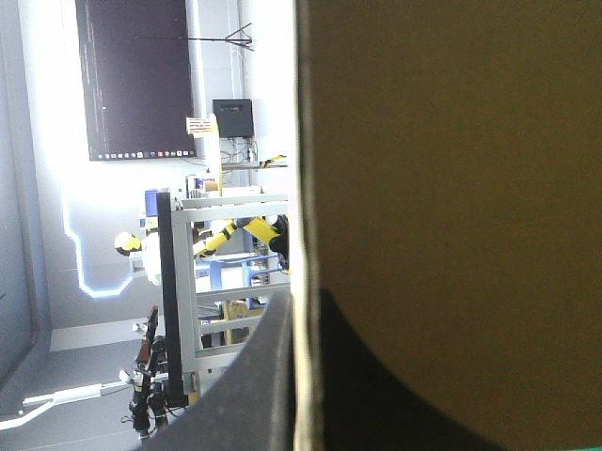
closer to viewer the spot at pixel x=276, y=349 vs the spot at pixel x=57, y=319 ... the spot at pixel x=276, y=349
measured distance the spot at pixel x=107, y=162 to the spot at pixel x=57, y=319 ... 2.29 meters
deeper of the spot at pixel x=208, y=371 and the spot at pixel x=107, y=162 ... the spot at pixel x=107, y=162
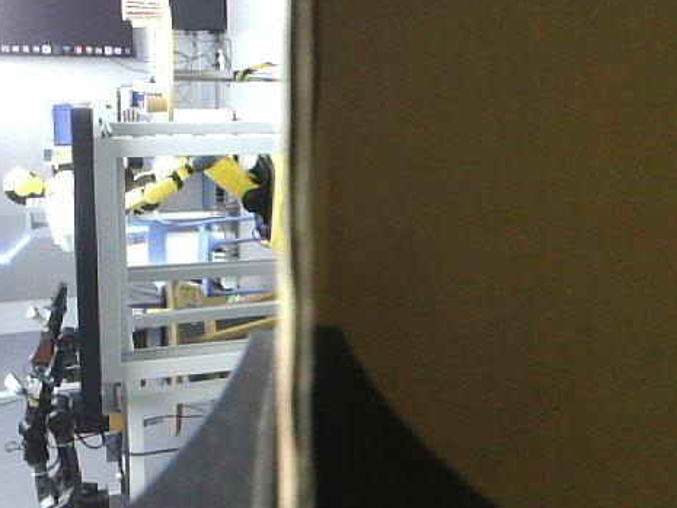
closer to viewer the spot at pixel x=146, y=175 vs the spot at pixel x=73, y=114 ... the spot at pixel x=73, y=114
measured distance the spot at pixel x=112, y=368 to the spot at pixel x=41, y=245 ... 5.01 meters
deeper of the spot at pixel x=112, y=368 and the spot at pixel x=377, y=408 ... the spot at pixel x=112, y=368
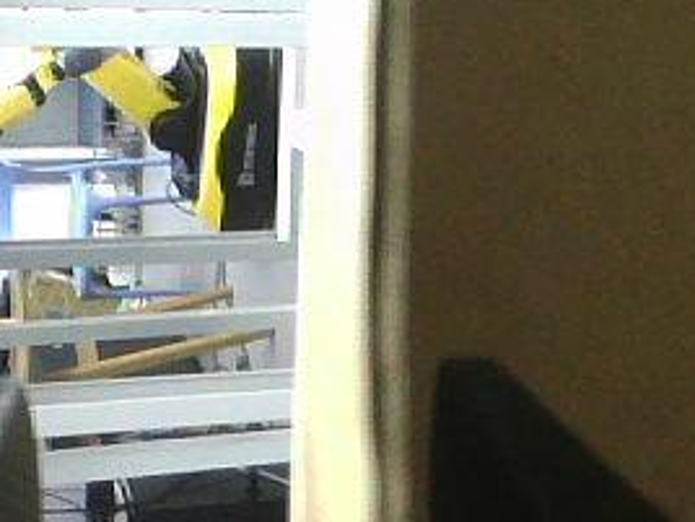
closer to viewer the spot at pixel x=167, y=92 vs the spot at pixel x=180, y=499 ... the spot at pixel x=180, y=499
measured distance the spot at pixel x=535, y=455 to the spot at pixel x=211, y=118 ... 3.69 meters
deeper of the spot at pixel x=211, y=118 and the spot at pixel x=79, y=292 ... the spot at pixel x=79, y=292
